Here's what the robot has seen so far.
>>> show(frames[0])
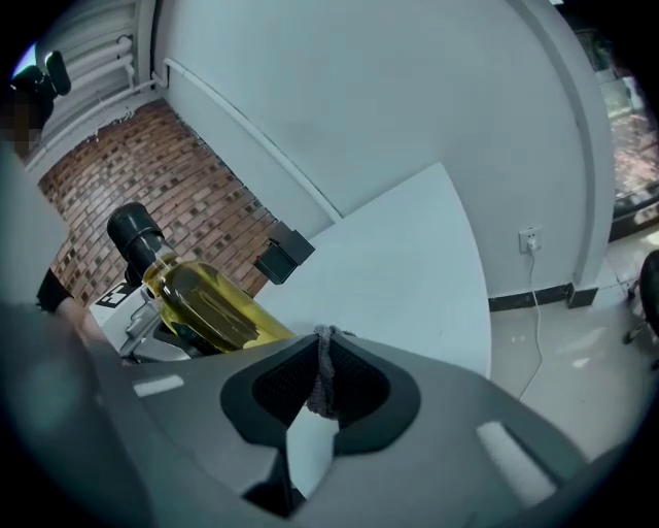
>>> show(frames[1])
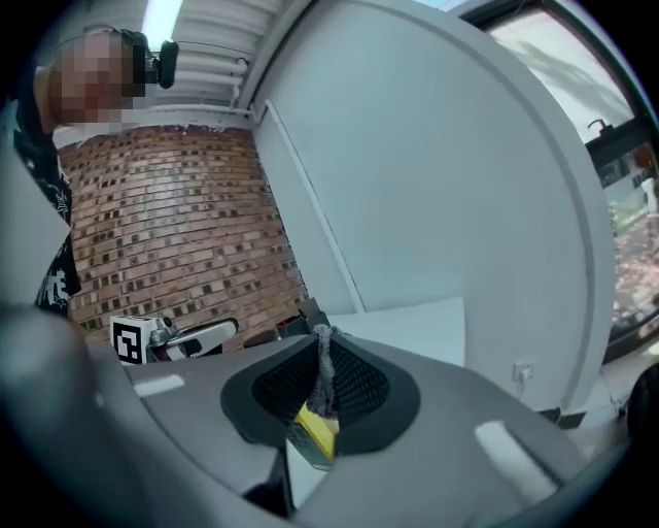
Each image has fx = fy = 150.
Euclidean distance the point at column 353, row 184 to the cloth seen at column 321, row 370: 62.9 centimeters
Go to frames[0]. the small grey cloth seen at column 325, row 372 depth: 9.4 centimeters
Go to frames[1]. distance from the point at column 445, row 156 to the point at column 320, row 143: 54.4 centimeters
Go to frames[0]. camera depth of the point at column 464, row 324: 8.2 centimeters
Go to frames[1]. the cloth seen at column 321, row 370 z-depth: 9.4 centimeters
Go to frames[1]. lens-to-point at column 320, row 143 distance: 64.0 centimeters
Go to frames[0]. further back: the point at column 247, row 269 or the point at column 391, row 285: The point at column 247, row 269
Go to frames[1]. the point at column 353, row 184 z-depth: 58.5 centimeters
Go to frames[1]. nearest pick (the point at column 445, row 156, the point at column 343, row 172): The point at column 445, row 156
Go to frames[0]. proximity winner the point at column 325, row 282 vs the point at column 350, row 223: The point at column 325, row 282
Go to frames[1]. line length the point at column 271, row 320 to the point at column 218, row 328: 70.5 centimeters
